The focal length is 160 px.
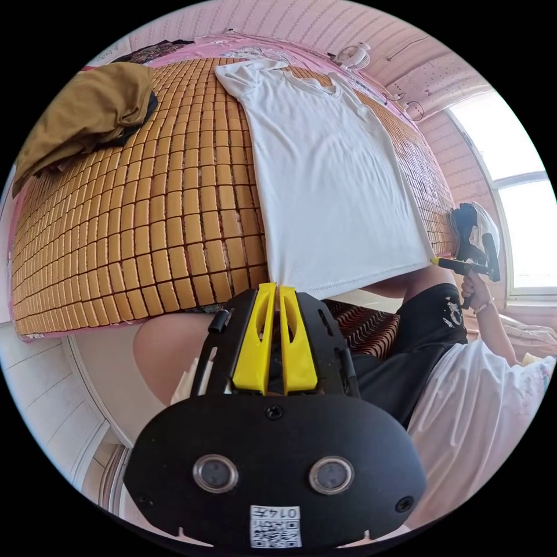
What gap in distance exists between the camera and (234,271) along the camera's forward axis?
214 mm

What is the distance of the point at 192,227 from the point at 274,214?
11.7cm

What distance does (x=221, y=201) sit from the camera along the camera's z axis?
0.206m

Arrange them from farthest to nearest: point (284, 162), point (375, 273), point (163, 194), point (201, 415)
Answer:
point (375, 273) → point (284, 162) → point (163, 194) → point (201, 415)

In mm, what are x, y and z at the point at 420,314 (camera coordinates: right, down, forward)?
(378, 79, 338)

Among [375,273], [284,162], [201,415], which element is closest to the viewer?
[201,415]

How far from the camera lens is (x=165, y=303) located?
0.621 ft

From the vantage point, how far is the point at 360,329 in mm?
396

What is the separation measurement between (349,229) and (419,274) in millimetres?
376

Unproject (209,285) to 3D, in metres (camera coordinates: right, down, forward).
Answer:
(-0.093, 0.001, 0.206)

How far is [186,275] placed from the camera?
194mm

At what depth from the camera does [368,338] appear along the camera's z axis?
349mm

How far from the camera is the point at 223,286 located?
0.212 m

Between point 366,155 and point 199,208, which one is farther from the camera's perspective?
point 366,155

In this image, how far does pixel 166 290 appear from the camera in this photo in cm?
18.7

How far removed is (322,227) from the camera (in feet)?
0.849

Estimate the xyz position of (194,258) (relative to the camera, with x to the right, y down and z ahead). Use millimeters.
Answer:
(-112, -34, 196)

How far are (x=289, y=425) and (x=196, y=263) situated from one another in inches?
8.09

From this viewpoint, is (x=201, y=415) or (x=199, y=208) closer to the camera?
(x=201, y=415)

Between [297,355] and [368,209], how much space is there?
35.1 cm

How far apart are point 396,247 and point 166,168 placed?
1.617ft

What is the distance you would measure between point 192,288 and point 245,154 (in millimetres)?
232
